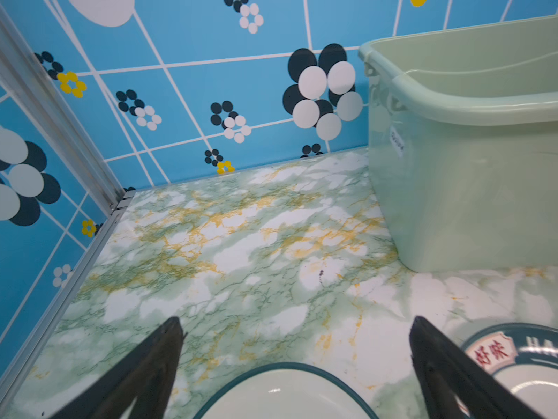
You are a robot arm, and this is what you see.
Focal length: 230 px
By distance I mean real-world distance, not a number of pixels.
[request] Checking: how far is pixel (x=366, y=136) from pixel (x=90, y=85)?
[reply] 528 mm
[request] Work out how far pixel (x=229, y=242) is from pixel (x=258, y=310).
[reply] 110 mm
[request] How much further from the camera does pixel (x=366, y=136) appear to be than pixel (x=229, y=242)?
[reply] 173 mm
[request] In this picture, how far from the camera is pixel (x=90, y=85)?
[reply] 398 mm
